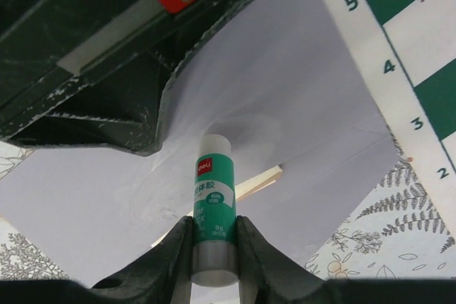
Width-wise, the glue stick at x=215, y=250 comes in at 2 cm.
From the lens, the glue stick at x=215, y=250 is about 13 cm away.
